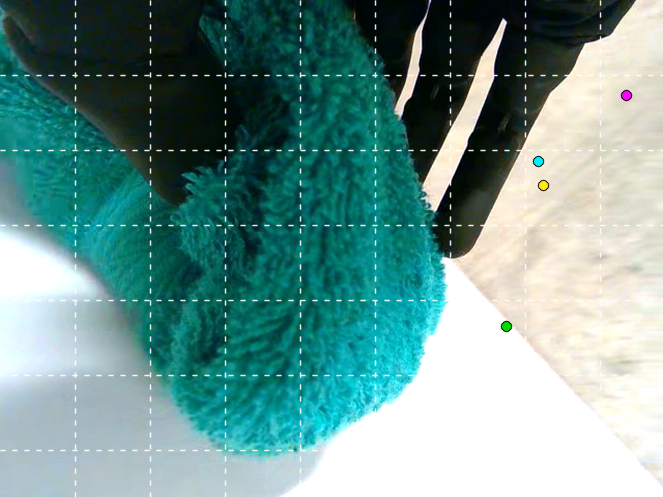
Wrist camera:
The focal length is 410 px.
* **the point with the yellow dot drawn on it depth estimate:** 58.6 cm
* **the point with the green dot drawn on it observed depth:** 56.7 cm
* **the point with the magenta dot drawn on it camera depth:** 54.2 cm
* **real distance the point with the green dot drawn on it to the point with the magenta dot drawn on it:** 35.0 cm
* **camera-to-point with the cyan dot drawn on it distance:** 59.4 cm
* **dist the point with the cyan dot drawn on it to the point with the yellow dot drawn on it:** 3.8 cm
